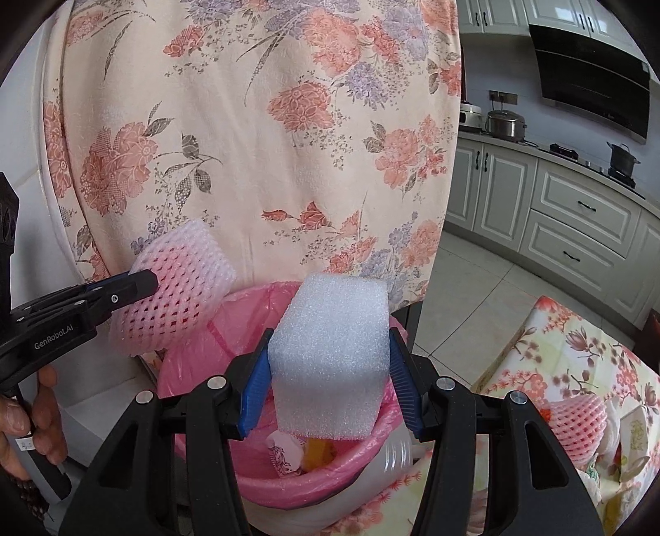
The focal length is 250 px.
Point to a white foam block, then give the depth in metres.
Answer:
[330,359], 0.099 metres

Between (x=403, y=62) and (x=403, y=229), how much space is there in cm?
32.7

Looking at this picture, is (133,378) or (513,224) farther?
(513,224)

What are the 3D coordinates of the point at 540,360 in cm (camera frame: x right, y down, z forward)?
(28.1, 11.9, 24.1)

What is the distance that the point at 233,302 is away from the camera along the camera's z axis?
0.29m

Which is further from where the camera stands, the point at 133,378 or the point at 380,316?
the point at 133,378

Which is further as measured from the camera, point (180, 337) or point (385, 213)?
point (385, 213)

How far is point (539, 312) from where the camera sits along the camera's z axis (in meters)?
0.31

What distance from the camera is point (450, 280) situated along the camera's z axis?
1.36 m

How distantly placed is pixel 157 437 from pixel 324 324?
0.09 meters

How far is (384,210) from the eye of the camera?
43.9 cm

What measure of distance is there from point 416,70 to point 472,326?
1.09 meters

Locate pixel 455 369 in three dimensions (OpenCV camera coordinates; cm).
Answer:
(50.2, 39.4, 89.6)

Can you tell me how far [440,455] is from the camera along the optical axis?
0.145 ft

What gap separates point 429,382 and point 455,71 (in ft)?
1.90

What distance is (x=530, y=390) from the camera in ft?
0.70

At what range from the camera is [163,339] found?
0.15m

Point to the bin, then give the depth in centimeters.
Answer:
[247,313], 31.3 centimeters

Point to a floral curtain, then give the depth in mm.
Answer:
[255, 144], 272 mm

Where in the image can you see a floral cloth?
(577, 355)

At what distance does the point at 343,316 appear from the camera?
4.91 inches
